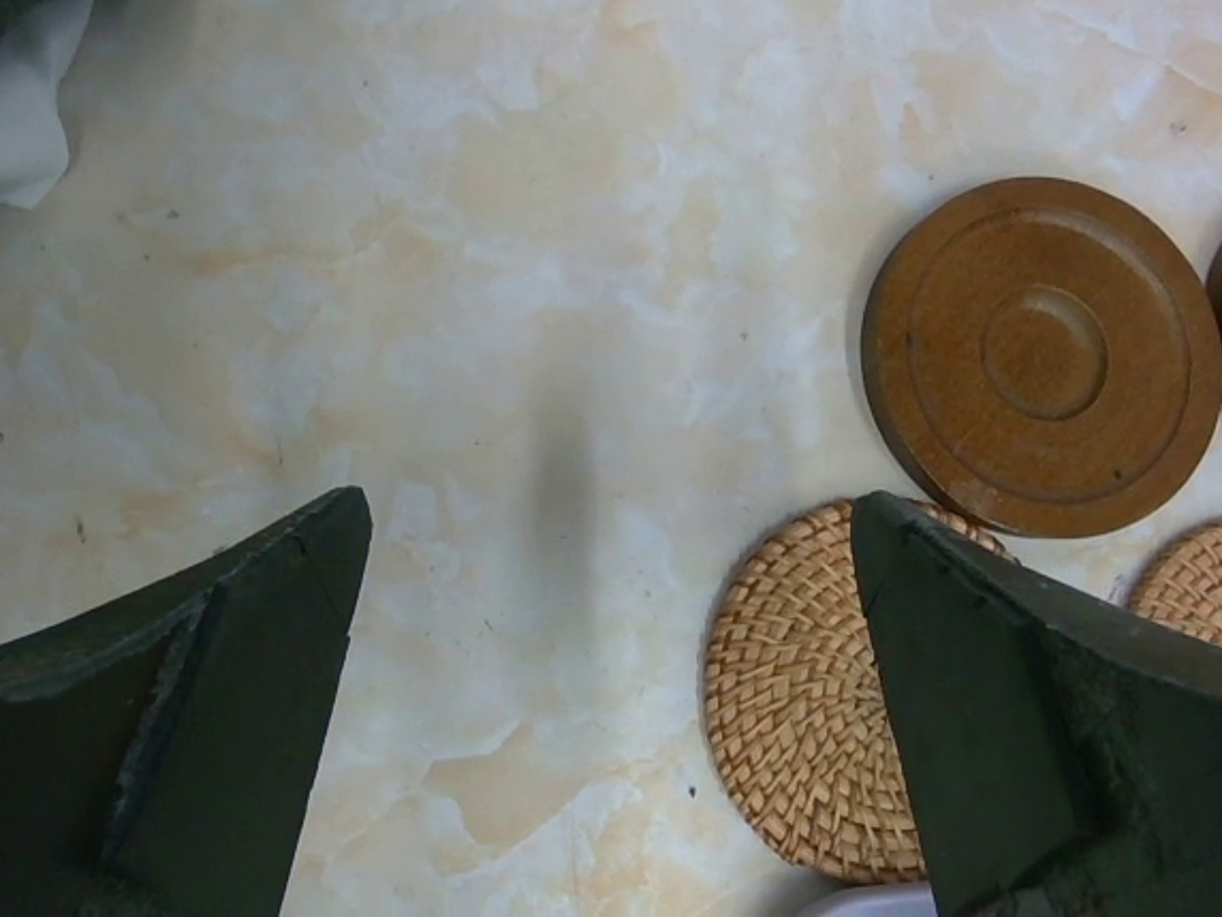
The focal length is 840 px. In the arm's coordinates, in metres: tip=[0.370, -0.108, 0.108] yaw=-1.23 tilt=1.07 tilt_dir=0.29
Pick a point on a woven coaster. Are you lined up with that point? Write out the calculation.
Woven coaster: at (1208, 586)
Where the gripper would land if it went straight down: (587, 534)
Offset right in the picture ≈ 0.188 m
Offset up in the picture ≈ -0.016 m
Picture right, in the arm's axes = (cos(yaw), sin(yaw)) = (cos(-1.23), sin(-1.23)) = (0.334, -0.942)
Picture up, in the arm's axes = (-sin(yaw), cos(yaw)) = (0.942, 0.334)
Move = offset right * picture right + offset up * picture up = 0.188 * (0.334, -0.942) + (-0.016) * (0.942, 0.334) = (0.048, -0.182) m
Goal = tip + move = (0.370, -0.108) + (0.048, -0.182) = (0.418, -0.290) m
Length of the move = sqrt(0.048^2 + (-0.182)^2) = 0.188 m
Lined up (within 0.02 m)? 0.188 >= 0.02, so no
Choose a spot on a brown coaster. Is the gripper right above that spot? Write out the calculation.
Brown coaster: at (800, 736)
Where the gripper would land if it went straight down: (587, 534)
Offset right in the picture ≈ 0.059 m
Offset up in the picture ≈ -0.055 m
Picture right, in the arm's axes = (cos(yaw), sin(yaw)) = (cos(-1.23), sin(-1.23)) = (0.334, -0.942)
Picture up, in the arm's axes = (-sin(yaw), cos(yaw)) = (0.942, 0.334)
Move = offset right * picture right + offset up * picture up = 0.059 * (0.334, -0.942) + (-0.055) * (0.942, 0.334) = (-0.032, -0.074) m
Goal = tip + move = (0.370, -0.108) + (-0.032, -0.074) = (0.338, -0.182) m
Length of the move = sqrt((-0.032)^2 + (-0.074)^2) = 0.081 m
Lined up (within 0.02 m)? 0.081 >= 0.02, so no
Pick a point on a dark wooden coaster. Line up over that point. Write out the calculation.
Dark wooden coaster: at (1043, 340)
Where the gripper would land if it went straight down: (587, 534)
Offset right in the picture ≈ 0.138 m
Offset up in the picture ≈ 0.057 m
Picture right, in the arm's axes = (cos(yaw), sin(yaw)) = (cos(-1.23), sin(-1.23)) = (0.334, -0.942)
Picture up, in the arm's axes = (-sin(yaw), cos(yaw)) = (0.942, 0.334)
Move = offset right * picture right + offset up * picture up = 0.138 * (0.334, -0.942) + 0.057 * (0.942, 0.334) = (0.100, -0.111) m
Goal = tip + move = (0.370, -0.108) + (0.100, -0.111) = (0.470, -0.219) m
Length of the move = sqrt(0.100^2 + (-0.111)^2) = 0.149 m
Lined up already (within 0.02 m)? 0.149 >= 0.02, so no
